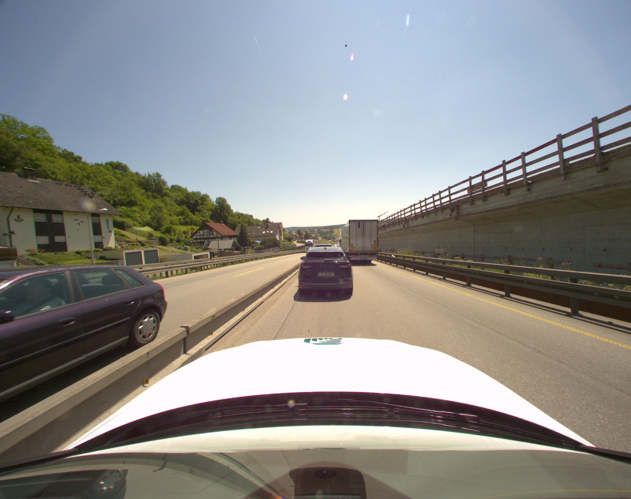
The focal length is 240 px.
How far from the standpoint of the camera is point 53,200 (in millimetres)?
31502

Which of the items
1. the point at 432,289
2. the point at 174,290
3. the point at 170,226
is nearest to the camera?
the point at 174,290

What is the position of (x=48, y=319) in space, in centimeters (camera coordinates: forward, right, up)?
(255, -293, -76)

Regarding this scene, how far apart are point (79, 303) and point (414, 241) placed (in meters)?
27.8

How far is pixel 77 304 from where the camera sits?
9.57ft

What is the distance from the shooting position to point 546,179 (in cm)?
950

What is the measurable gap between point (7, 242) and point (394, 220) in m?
44.9

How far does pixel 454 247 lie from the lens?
1848 centimetres

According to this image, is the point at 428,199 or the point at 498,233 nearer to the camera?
the point at 498,233

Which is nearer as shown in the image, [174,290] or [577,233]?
[174,290]

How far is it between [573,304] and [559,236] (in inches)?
225

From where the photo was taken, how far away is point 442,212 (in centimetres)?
1764

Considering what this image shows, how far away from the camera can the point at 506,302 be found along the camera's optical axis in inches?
253

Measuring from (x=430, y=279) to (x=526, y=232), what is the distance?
5.56 metres

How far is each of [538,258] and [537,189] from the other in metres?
2.92

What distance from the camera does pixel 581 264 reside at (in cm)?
938

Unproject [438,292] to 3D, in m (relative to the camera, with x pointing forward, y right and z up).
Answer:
(7.84, 3.94, -1.47)

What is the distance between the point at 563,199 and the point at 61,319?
46.0 feet

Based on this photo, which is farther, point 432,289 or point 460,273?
point 460,273

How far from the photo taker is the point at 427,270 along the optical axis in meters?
15.3

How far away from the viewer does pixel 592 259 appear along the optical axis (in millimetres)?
8988

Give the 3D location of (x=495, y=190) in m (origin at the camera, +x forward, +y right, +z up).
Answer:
(12.38, 9.20, 2.97)

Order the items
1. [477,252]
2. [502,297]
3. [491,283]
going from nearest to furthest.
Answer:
[502,297]
[491,283]
[477,252]
